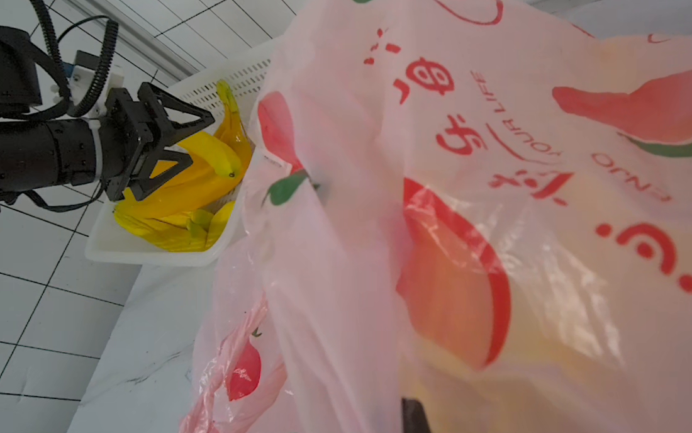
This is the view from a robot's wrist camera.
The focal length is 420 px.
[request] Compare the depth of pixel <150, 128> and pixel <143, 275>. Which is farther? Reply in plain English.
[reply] Farther: pixel <143, 275>
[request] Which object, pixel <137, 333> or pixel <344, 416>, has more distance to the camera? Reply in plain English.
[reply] That's pixel <137, 333>.
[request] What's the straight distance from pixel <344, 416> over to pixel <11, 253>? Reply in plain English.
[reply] 76.1 cm
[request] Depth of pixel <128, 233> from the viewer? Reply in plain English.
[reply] About 64.5 cm.
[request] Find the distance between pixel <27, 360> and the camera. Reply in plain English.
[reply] Its depth is about 70.0 cm.
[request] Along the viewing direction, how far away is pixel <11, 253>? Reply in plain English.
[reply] It's about 68.3 cm away.
